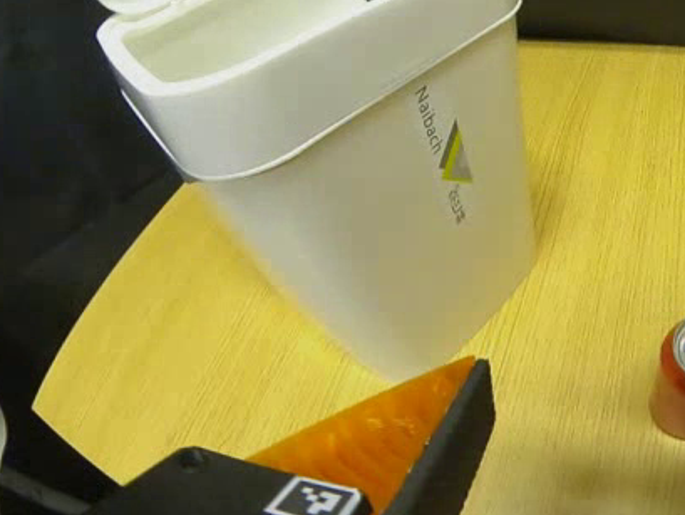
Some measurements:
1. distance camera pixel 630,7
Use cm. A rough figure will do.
Roughly 46 centimetres from the viewpoint.
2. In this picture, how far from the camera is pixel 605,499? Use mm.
284 millimetres or so.
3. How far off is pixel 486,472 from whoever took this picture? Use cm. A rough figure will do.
I'd say 33 centimetres.
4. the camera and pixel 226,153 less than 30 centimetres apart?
Yes.
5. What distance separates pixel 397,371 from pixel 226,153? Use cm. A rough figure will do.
It's about 23 centimetres.
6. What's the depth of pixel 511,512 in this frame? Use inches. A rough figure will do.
Depth: 12 inches.
